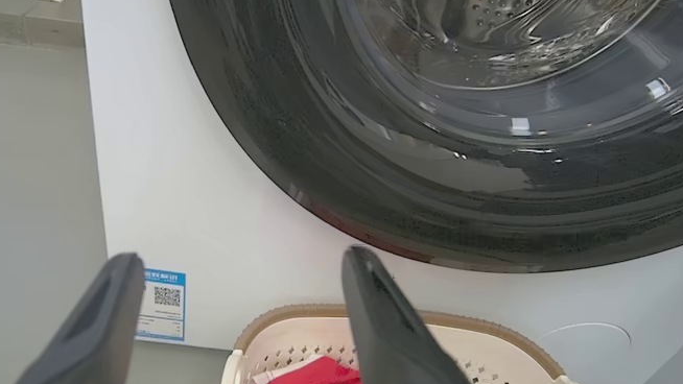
1. Say the depth of the spot at (372, 37).
A: 35.7 centimeters
B: 20.6 centimeters
A
2. Say the depth of the glossy black washing machine door at (260, 73).
A: 54.7 centimeters
B: 93.4 centimeters
C: 32.0 centimeters
D: 18.8 centimeters
C
3. Say the depth of the spot at (416, 17).
A: 170.4 centimeters
B: 36.9 centimeters
C: 366.1 centimeters
D: 79.3 centimeters
B
